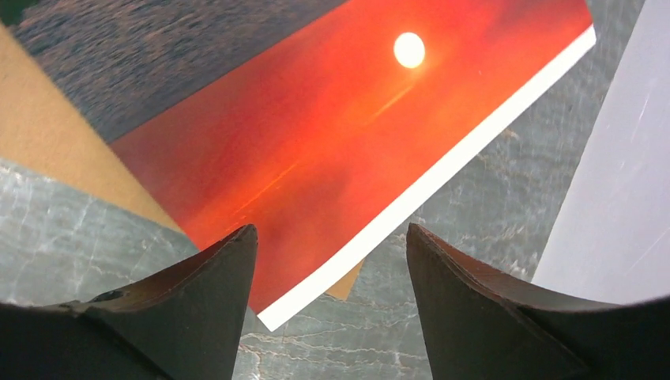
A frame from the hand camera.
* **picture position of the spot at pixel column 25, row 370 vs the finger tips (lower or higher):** lower
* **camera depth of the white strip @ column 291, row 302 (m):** 0.227
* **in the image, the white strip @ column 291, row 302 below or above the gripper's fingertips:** below
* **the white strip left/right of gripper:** left
